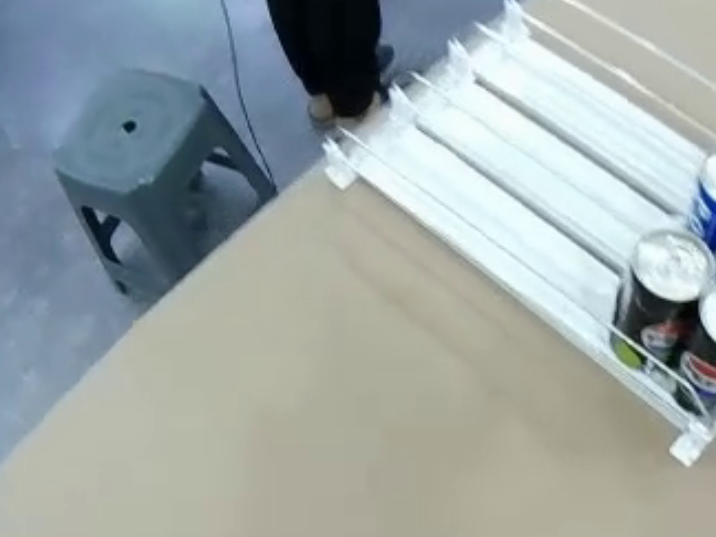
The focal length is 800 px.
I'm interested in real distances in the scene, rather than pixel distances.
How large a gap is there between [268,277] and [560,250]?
0.23 meters

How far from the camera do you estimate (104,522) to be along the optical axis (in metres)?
0.57

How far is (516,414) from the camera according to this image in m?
0.55

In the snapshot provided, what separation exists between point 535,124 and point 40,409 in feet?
4.41

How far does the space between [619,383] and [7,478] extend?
1.615ft

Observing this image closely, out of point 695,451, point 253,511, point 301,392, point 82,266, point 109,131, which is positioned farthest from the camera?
point 82,266

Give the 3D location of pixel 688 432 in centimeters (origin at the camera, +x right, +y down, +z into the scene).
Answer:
(23.1, 11.3, 51.5)

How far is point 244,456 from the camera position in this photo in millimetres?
573

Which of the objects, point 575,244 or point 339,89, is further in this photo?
point 339,89

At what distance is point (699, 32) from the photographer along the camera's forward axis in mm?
705

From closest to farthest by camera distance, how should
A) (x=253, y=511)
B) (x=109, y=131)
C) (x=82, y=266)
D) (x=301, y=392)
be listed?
1. (x=253, y=511)
2. (x=301, y=392)
3. (x=109, y=131)
4. (x=82, y=266)

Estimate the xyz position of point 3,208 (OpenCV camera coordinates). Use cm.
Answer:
(-92.3, -17.1, 193.1)

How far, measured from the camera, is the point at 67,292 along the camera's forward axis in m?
1.76

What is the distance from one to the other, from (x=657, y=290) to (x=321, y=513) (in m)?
0.28

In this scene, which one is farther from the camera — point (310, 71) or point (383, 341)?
point (310, 71)

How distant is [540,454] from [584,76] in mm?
351

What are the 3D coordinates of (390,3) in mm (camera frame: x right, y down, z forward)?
(69, -717, 2077)

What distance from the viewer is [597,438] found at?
21.00 inches

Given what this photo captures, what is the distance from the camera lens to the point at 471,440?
1.804 ft

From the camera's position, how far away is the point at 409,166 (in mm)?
668

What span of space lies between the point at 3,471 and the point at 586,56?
24.82 inches

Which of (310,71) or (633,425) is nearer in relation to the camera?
(633,425)

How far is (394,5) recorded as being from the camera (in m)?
2.07
